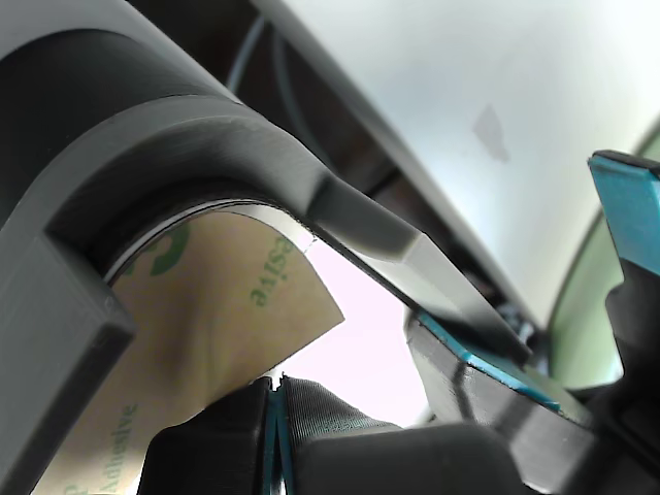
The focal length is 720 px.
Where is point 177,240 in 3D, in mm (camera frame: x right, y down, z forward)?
(-23, -3, 99)

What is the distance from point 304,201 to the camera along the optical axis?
0.407 ft

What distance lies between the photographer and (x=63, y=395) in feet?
0.257

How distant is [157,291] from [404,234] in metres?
0.042

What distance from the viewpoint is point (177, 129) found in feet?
0.322

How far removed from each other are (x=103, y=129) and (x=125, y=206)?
0.012m

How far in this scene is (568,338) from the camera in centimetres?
57.9

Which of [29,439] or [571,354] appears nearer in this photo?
[29,439]

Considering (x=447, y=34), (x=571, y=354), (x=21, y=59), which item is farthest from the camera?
(x=571, y=354)

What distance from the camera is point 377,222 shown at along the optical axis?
121 mm

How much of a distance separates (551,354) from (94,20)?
1.725 feet

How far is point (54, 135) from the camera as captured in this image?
0.332ft

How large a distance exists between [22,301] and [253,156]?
0.145 feet

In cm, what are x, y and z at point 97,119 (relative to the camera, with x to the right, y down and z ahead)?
(-3.8, -2.2, 10.2)

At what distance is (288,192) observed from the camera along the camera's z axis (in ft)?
0.395

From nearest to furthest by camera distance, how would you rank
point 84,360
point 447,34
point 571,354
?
point 84,360 < point 447,34 < point 571,354

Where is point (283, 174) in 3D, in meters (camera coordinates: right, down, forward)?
(-0.010, -0.015, 0.118)

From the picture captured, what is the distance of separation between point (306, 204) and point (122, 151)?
4.0 centimetres

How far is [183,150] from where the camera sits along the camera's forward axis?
101mm

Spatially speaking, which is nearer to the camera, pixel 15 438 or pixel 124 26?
pixel 15 438

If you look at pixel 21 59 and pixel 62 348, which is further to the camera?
pixel 21 59

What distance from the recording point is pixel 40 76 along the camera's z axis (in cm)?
11.5
